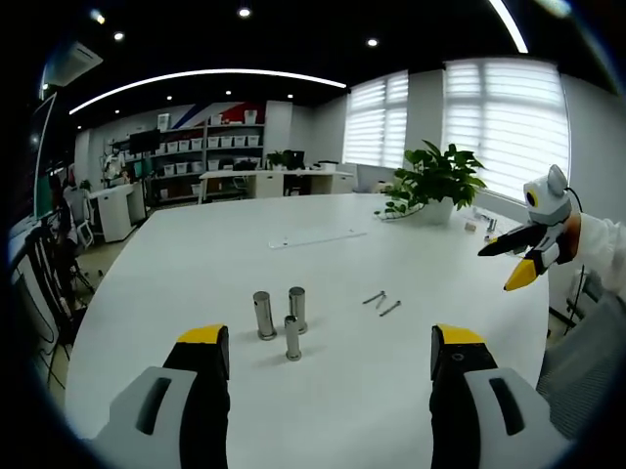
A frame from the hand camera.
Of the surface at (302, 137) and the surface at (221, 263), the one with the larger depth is the surface at (302, 137).
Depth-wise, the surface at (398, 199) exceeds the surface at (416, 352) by 62.8 centimeters.
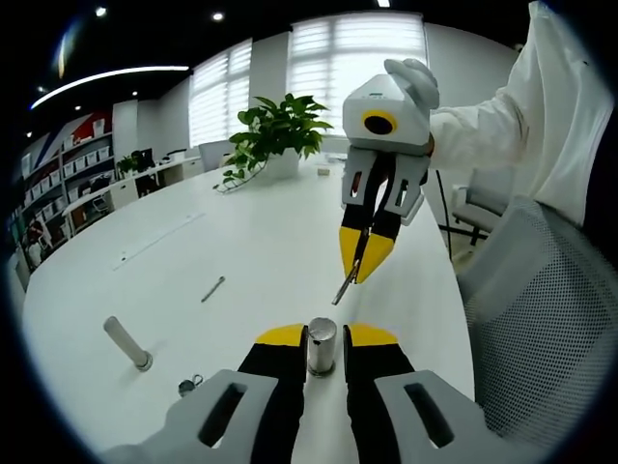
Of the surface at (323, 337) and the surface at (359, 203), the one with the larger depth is the surface at (359, 203).
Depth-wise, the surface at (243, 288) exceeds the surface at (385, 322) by 4.2 centimeters.
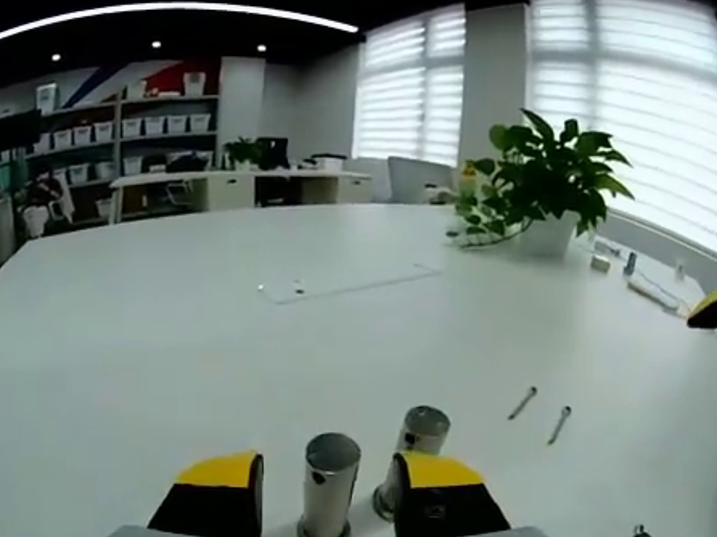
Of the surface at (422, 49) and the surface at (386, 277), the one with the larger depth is the surface at (422, 49).
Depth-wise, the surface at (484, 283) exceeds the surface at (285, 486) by 35.4 centimeters.
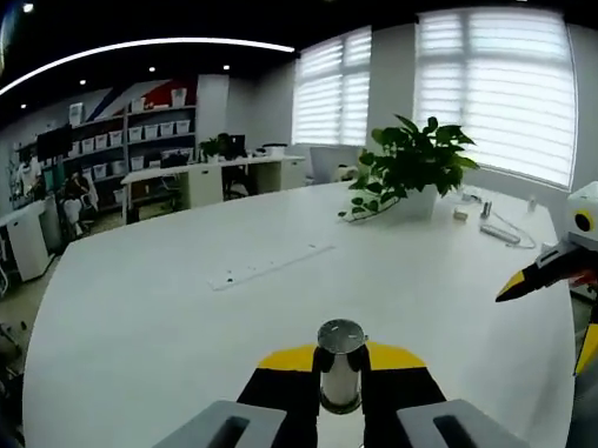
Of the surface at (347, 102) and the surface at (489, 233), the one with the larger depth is the surface at (347, 102).
